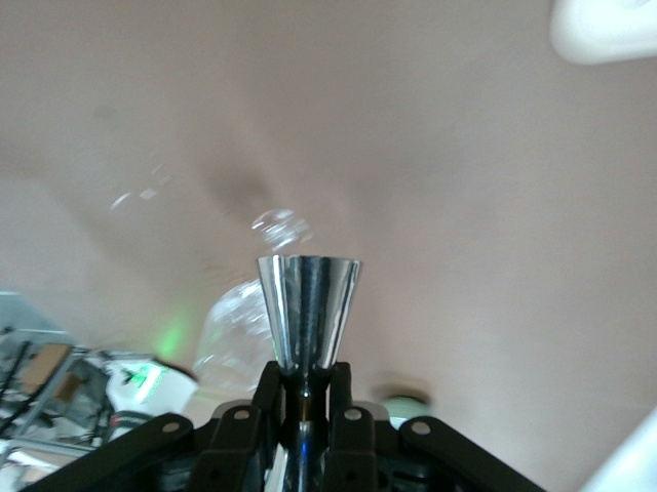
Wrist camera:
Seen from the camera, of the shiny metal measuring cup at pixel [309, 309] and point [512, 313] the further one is point [512, 313].
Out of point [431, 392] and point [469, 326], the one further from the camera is point [431, 392].
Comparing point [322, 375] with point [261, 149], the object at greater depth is point [261, 149].
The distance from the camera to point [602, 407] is 69 cm.
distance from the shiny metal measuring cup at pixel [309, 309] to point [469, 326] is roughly 50 cm
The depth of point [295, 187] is 44 cm.
